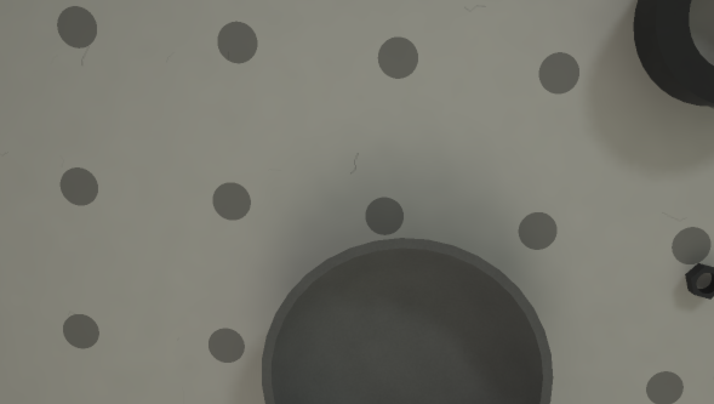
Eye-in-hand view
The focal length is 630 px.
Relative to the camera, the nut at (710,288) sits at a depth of 19.2 cm.
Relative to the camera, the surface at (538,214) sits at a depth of 19.7 cm.
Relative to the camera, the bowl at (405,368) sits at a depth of 20.6 cm.
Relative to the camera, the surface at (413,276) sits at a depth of 19.9 cm.
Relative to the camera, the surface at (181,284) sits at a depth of 21.4 cm.
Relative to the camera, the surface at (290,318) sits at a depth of 19.1 cm.
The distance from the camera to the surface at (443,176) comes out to 19.8 cm.
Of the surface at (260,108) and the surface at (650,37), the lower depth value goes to the surface at (650,37).
